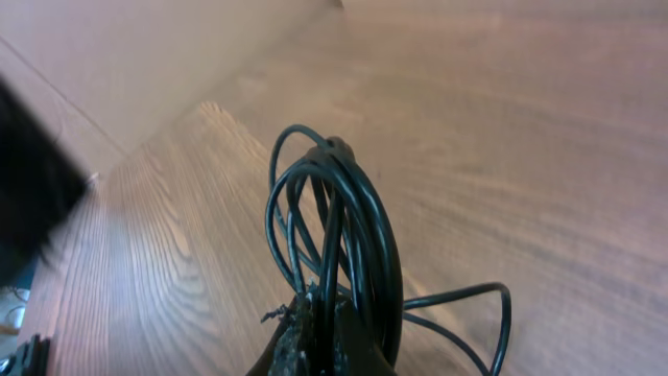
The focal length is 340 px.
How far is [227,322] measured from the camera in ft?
1.06

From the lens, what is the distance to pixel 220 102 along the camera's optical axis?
2.416 feet

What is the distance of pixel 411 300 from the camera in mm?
257

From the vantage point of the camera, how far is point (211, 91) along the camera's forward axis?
0.80m

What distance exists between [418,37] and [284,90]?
0.820ft

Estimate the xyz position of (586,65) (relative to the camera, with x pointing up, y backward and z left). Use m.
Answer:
(0.124, -0.344, -0.261)

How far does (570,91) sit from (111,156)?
832 mm

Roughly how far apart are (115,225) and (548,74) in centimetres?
65.7

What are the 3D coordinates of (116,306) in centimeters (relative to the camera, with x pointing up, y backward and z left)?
(-14.8, -41.5, 26.5)

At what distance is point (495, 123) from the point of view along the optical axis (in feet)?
1.13

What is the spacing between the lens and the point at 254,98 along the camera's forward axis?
0.67m

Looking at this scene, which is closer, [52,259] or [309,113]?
[309,113]

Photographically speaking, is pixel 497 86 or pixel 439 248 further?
pixel 497 86

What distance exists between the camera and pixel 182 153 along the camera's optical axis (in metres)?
0.65

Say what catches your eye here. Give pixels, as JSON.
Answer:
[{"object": "cables", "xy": [359, 213]}]

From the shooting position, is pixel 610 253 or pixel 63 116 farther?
pixel 63 116

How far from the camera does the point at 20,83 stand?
62.1 centimetres

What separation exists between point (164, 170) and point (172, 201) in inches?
4.82
